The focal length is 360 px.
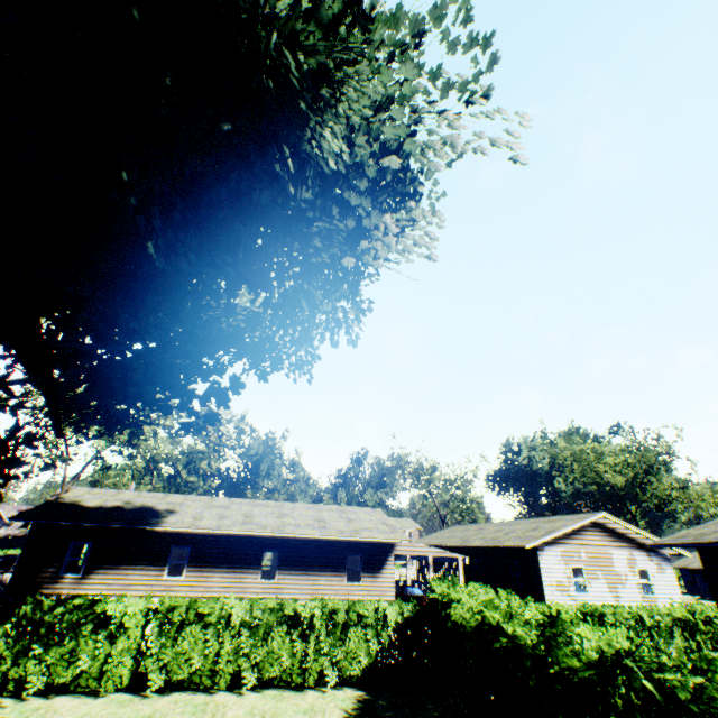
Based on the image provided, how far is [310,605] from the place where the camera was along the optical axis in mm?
11852

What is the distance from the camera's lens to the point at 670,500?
2320 inches

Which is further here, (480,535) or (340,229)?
(480,535)

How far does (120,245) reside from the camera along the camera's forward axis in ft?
22.7

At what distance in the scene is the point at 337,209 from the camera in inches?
346

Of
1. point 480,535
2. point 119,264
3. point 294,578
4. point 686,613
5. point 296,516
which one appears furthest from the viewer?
point 480,535

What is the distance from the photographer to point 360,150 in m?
8.79

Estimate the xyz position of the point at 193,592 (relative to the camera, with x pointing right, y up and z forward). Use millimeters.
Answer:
(-8974, -12685, 19469)

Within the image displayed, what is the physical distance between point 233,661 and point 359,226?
13559 mm

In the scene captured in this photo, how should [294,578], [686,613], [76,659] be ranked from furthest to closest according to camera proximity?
[294,578], [686,613], [76,659]

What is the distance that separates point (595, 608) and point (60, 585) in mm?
24866

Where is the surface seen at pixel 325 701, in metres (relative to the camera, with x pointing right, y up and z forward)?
(-0.94, -9.70, 10.16)

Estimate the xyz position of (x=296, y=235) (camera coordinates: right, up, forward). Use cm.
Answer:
(-162, 323, 937)

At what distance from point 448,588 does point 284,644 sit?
5365mm

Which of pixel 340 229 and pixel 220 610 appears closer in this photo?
pixel 340 229

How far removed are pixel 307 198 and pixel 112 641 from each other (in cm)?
1328

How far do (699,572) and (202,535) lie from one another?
71.5m

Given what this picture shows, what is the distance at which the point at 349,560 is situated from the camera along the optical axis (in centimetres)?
3091

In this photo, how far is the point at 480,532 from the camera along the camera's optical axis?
3144 cm

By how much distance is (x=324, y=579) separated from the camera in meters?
21.2

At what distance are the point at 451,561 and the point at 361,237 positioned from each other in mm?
23652

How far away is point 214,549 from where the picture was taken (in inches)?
810

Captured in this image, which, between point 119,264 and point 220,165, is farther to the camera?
point 220,165
